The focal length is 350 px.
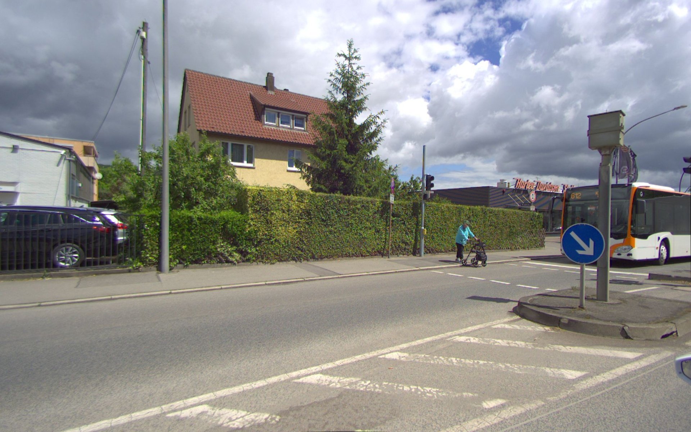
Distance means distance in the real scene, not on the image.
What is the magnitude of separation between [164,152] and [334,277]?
522cm

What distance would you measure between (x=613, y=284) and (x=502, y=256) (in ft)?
18.7

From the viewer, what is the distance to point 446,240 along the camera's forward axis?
15283 millimetres

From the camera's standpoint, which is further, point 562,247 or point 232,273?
point 232,273

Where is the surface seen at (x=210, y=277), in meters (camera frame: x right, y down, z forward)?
(-3.17, 1.31, 8.17)

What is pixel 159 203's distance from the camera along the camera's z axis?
28.9 ft

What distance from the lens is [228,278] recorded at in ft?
27.0

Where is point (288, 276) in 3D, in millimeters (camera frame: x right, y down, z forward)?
(-1480, 1383, 8801)

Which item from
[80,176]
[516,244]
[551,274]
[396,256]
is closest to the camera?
[551,274]

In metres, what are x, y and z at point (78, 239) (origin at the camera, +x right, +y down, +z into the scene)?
(-6.60, 0.50, 8.68)

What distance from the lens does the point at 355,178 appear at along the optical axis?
15.0 meters

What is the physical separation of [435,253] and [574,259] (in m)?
8.86

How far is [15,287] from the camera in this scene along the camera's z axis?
6.79m

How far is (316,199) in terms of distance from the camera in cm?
1144

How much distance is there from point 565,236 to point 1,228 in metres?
11.0

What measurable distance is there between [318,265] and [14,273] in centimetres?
679

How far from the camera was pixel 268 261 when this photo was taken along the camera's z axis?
35.0 feet

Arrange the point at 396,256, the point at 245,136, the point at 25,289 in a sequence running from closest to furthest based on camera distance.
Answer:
the point at 25,289, the point at 396,256, the point at 245,136

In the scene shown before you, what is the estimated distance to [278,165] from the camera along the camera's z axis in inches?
961

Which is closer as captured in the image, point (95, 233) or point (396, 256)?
point (95, 233)

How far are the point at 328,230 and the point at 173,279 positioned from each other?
16.9 ft

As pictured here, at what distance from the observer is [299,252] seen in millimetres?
11282

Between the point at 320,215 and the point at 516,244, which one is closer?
the point at 320,215
